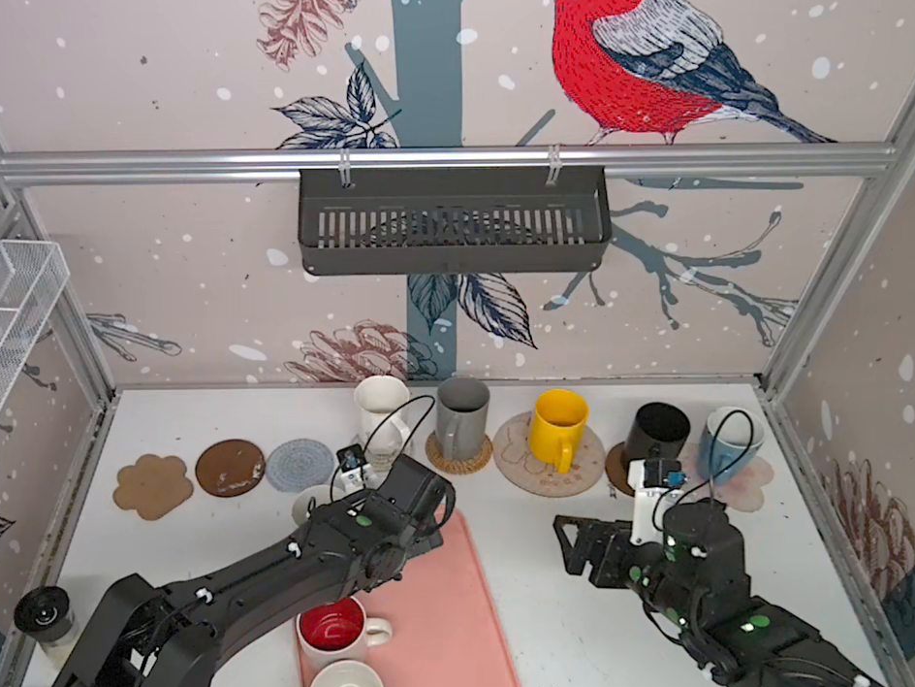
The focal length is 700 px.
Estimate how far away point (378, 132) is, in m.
0.95
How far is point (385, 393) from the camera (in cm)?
108.1
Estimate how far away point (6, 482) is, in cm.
100.2
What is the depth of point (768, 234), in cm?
105.9
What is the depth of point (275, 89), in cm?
90.5
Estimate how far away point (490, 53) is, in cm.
88.4
